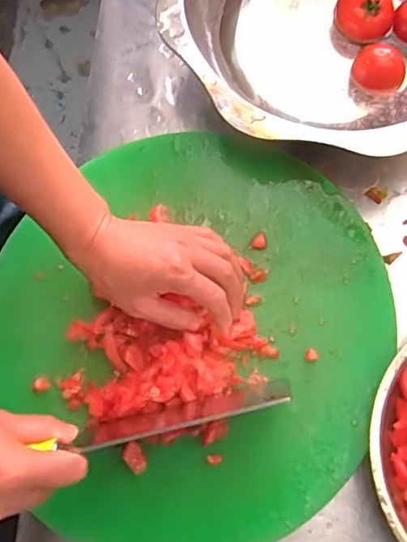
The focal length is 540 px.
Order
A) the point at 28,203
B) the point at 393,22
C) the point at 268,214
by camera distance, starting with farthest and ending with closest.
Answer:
the point at 393,22 → the point at 268,214 → the point at 28,203

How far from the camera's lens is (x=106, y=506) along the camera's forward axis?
1.657 feet

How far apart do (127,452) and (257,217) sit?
0.793 feet

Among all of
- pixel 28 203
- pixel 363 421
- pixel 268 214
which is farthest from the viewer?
pixel 268 214

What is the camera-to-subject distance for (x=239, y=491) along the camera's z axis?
1.630 ft

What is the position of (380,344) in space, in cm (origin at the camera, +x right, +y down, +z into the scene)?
(16.8, 6.7, 51.2)

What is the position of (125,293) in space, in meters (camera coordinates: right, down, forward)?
(-0.061, 0.014, 0.461)

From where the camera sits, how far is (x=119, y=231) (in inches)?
18.23

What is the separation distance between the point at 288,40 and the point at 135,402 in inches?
19.20

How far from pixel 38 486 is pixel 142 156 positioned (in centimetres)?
31.8

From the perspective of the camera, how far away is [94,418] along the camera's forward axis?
523mm

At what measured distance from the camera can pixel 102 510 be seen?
505 mm

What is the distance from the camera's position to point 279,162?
0.573 meters

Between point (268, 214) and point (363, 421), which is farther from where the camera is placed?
point (268, 214)

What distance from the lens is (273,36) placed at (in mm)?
691

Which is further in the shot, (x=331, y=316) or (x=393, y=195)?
(x=393, y=195)

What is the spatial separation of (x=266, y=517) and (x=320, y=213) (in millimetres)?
274

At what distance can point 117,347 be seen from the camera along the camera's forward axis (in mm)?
531

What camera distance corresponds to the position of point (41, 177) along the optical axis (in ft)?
1.372

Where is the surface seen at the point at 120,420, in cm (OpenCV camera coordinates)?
(-6.9, 12.5, 51.9)

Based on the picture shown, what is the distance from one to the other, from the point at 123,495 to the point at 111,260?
0.201m

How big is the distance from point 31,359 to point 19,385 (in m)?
0.023

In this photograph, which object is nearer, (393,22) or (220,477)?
(220,477)
